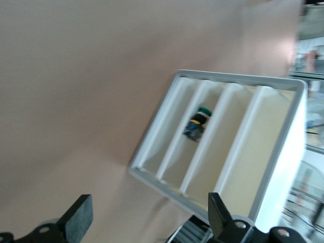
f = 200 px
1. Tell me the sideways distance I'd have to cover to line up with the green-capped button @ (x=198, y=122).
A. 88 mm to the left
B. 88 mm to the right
B
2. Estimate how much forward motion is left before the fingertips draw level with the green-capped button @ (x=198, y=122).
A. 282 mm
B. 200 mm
A
